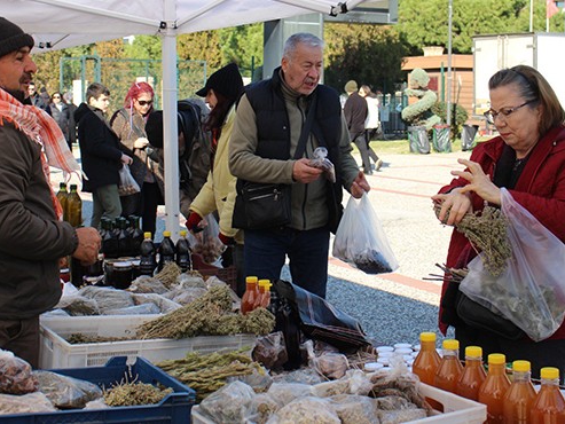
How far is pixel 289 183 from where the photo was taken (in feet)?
15.8

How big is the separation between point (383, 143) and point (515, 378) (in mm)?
29754

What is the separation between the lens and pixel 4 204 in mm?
3168

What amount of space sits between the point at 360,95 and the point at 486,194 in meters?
18.6

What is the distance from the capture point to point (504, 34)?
28.0 m

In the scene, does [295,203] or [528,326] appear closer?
[528,326]

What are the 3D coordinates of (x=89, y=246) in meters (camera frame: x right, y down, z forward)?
(-0.72, 0.13, 3.43)

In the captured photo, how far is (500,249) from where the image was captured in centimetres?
328

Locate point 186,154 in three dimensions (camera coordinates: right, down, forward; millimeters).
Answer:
(-769, -462, 7302)

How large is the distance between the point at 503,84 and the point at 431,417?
1.45 meters

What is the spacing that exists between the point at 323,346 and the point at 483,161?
1020mm

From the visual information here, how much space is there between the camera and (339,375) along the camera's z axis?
335 cm

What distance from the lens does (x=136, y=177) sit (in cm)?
985

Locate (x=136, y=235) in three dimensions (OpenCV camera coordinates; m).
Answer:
(-0.95, 0.15, 5.94)

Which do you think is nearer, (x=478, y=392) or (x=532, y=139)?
(x=478, y=392)

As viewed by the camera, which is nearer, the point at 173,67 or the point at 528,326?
the point at 528,326

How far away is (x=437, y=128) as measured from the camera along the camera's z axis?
27.2 meters

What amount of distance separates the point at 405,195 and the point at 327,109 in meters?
11.8

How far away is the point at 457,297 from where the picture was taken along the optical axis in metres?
3.63

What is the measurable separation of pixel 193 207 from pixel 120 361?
2814 millimetres

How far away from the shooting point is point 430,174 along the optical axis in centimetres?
2051

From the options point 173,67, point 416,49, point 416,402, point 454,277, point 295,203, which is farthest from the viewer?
point 416,49

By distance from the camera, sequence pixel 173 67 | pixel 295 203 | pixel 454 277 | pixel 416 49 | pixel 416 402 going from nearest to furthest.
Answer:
pixel 416 402, pixel 454 277, pixel 295 203, pixel 173 67, pixel 416 49
